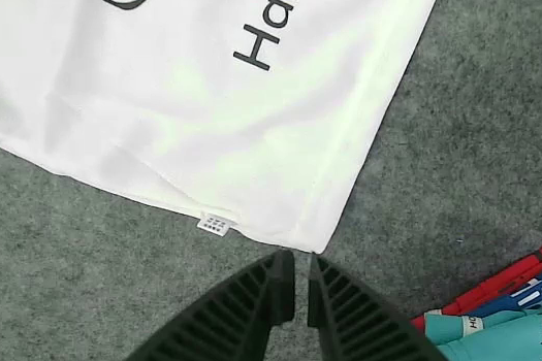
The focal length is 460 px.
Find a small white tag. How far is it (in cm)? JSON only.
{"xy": [211, 224], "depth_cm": 24.6}
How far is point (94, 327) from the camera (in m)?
0.25
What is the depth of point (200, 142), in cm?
23.5
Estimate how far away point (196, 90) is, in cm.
22.9
